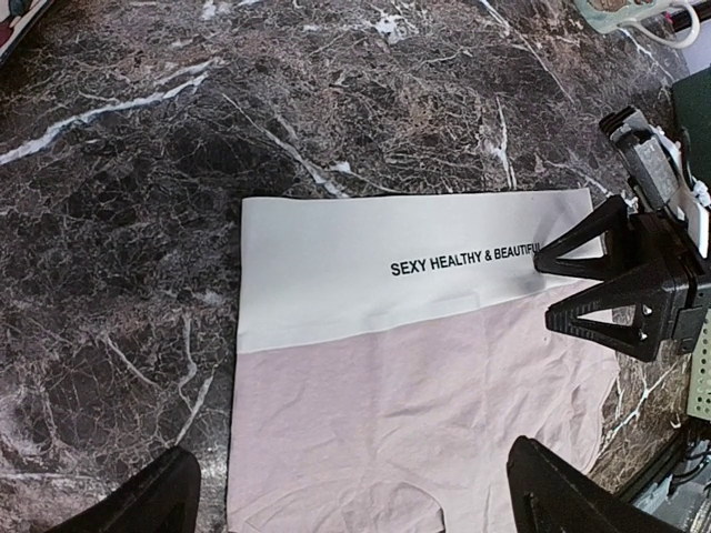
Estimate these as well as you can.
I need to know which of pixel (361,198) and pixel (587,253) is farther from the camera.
Pixel (587,253).
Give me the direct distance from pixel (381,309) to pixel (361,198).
63 mm.
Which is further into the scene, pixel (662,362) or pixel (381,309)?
Pixel (662,362).
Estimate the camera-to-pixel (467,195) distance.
234 mm.
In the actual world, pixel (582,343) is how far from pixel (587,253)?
75 mm.
